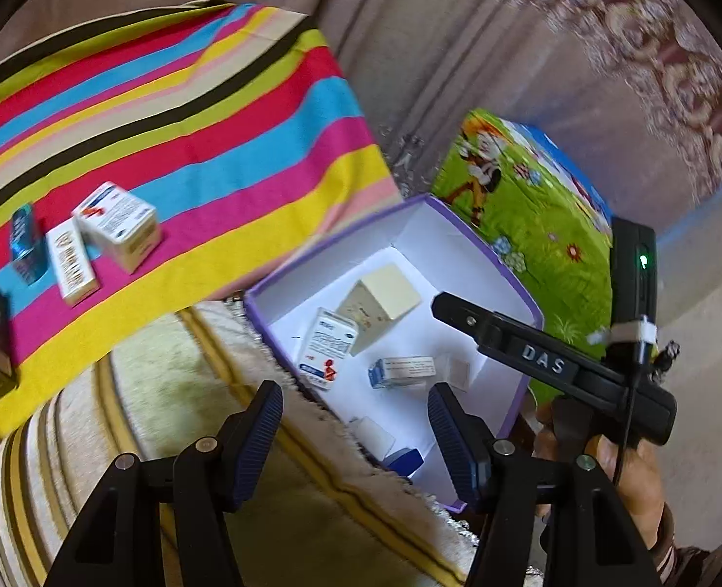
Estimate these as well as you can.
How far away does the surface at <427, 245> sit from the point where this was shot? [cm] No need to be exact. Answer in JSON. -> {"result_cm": 44}
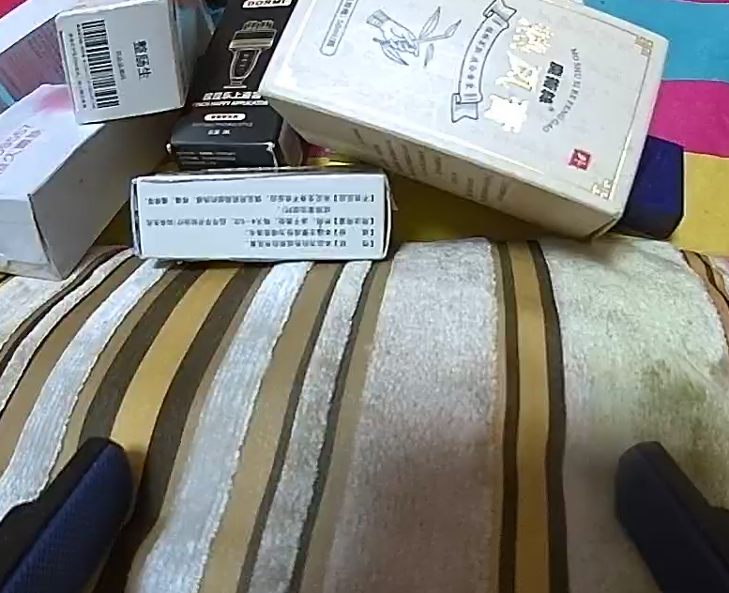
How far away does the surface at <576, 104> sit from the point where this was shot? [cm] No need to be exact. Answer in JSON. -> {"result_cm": 13}
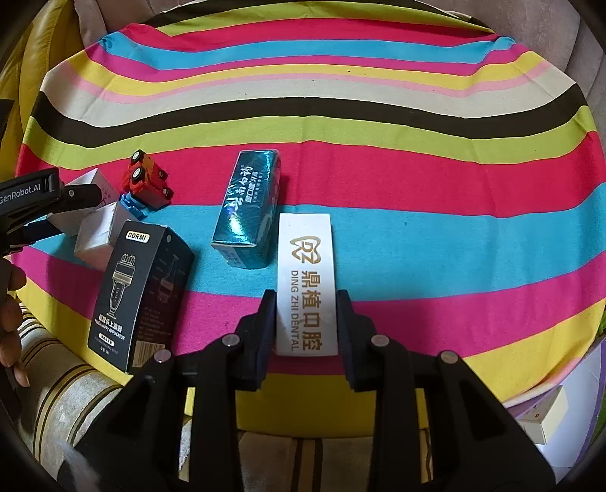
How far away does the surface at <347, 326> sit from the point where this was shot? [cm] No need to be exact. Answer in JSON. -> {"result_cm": 9}
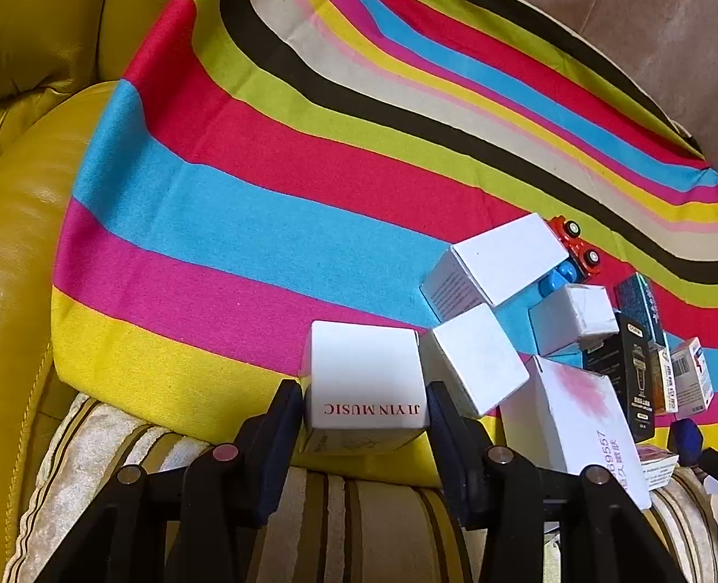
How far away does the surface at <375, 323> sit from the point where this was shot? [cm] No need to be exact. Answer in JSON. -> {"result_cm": 17}
